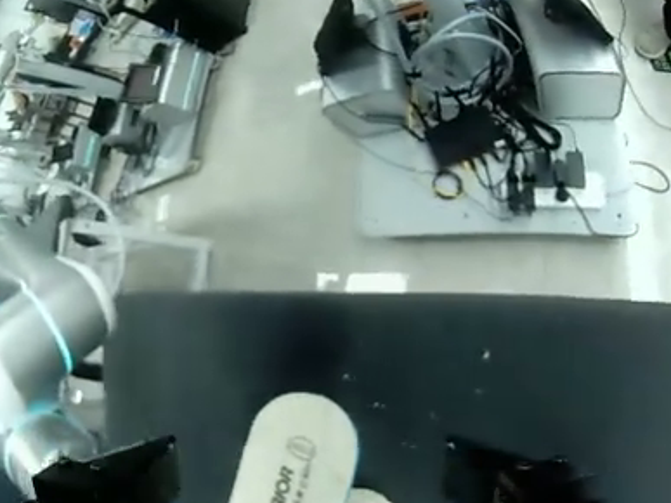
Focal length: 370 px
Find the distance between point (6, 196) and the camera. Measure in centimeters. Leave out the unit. 290
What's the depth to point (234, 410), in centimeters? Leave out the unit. 38
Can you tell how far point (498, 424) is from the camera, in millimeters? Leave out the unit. 233
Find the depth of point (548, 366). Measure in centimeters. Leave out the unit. 22
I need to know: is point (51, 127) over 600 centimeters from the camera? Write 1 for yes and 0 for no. 0
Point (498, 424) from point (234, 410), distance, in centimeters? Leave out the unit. 28
